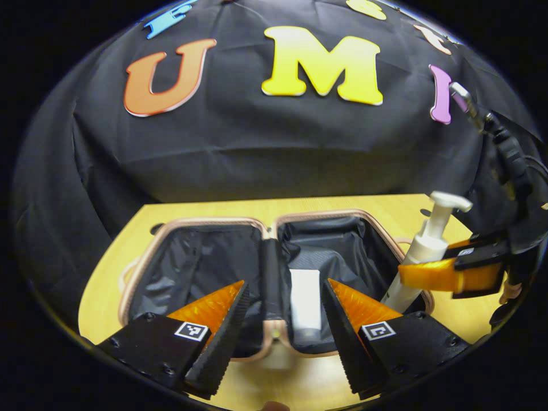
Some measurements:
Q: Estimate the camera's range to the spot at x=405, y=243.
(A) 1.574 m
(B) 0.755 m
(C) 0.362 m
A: C
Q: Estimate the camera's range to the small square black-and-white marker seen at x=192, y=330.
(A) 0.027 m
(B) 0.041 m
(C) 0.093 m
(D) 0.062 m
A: D
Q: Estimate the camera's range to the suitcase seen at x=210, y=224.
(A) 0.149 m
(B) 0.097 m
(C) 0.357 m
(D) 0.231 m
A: C
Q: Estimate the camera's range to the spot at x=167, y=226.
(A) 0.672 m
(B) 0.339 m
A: B
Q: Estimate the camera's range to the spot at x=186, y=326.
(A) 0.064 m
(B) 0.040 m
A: A
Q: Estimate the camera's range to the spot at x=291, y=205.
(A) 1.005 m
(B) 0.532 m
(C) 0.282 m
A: B
